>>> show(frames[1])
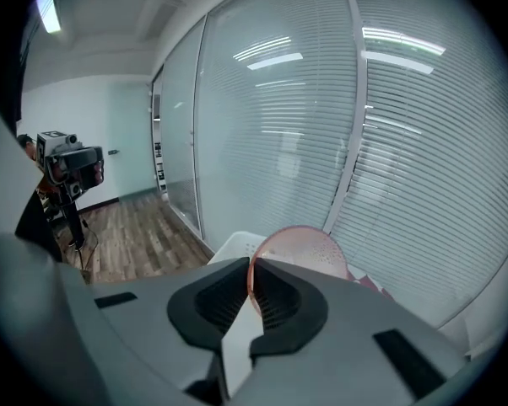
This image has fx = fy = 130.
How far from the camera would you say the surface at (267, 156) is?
62.4 centimetres
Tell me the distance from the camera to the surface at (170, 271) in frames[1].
110.9 centimetres
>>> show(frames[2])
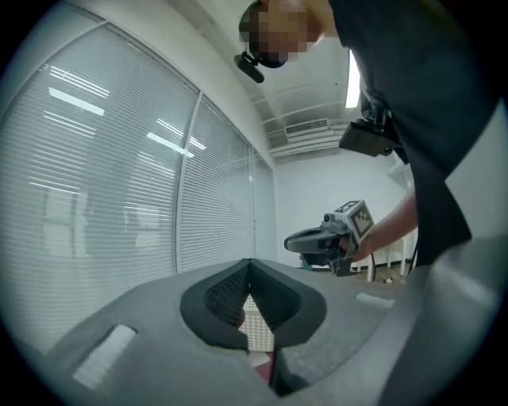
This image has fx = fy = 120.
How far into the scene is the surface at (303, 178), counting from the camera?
267.7 centimetres
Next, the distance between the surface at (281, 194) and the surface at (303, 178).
66.2 centimetres
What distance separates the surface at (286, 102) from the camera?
206.6 centimetres
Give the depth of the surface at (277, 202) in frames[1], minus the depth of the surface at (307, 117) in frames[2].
-171.6 centimetres
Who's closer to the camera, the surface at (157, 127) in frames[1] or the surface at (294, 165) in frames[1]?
the surface at (294, 165) in frames[1]
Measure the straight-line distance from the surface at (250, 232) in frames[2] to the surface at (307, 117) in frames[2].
292.7 centimetres
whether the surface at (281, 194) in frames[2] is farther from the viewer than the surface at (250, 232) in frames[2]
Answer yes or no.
yes
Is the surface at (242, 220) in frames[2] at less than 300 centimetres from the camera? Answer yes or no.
yes
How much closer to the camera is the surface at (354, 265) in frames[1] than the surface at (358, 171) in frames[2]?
166.4 centimetres
